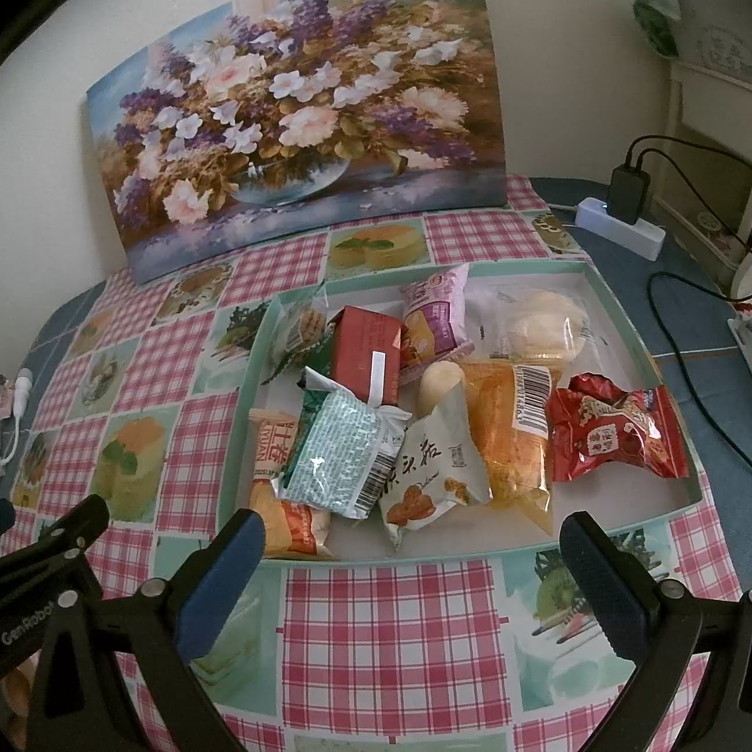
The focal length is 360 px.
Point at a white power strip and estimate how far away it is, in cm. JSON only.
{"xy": [642, 236], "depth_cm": 31.5}
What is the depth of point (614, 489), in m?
0.193
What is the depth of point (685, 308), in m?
0.278
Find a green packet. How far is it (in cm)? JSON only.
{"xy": [346, 445], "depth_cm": 17.8}
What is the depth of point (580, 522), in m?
0.089
